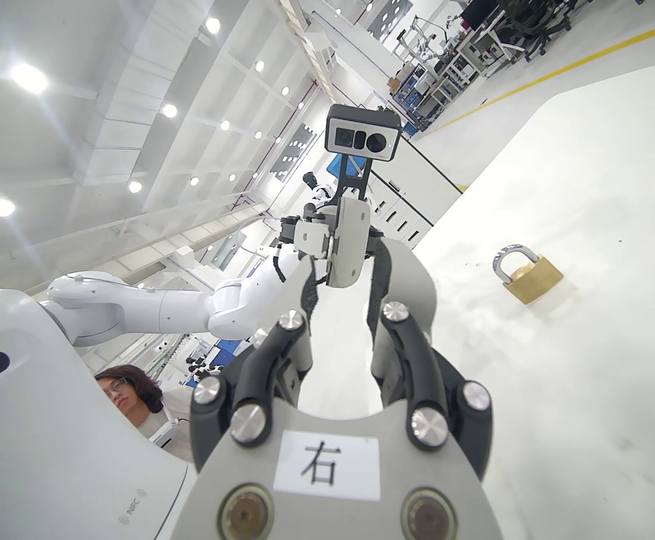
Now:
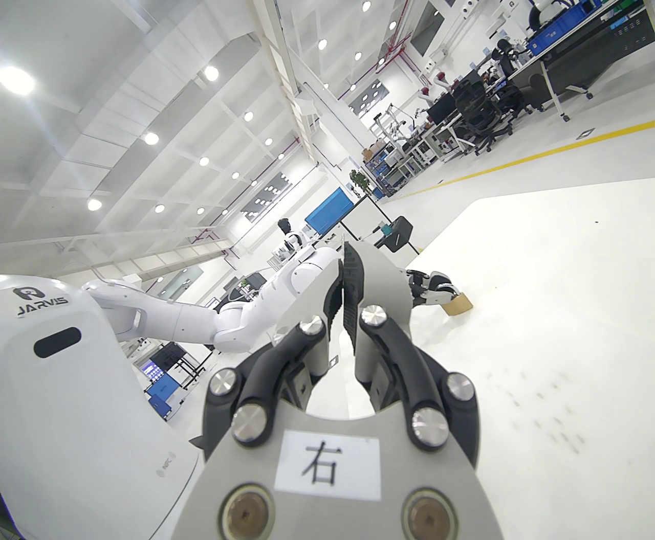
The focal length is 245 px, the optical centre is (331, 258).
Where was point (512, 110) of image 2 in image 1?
[567, 1]
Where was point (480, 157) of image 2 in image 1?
[532, 63]
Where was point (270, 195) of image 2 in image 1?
[296, 150]
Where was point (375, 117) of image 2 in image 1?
[399, 36]
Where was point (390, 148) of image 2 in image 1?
[419, 72]
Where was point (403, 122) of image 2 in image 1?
[433, 37]
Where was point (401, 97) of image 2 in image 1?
[428, 6]
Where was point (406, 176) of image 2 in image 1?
[441, 102]
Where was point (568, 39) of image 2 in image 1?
out of view
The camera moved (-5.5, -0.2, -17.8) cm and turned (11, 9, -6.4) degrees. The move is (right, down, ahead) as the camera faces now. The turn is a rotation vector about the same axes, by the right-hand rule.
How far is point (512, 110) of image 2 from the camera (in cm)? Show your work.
Same point in image 1: (567, 1)
Lens distortion: too large to triangulate
Depth: about 382.1 cm
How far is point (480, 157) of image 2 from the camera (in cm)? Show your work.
Same point in image 1: (532, 63)
Lens distortion: too large to triangulate
Depth: about 383.8 cm
